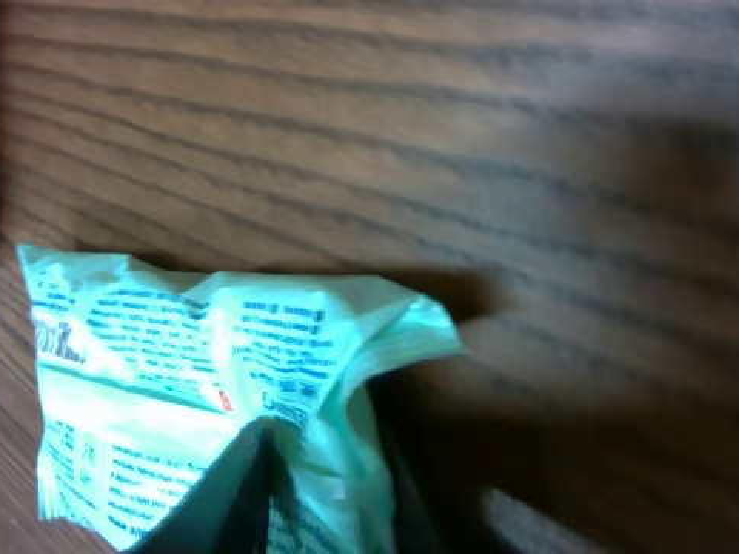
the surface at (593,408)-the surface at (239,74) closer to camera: The surface at (593,408)
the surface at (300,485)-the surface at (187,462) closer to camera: The surface at (300,485)
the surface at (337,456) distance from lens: 8 cm
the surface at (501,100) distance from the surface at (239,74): 6 cm
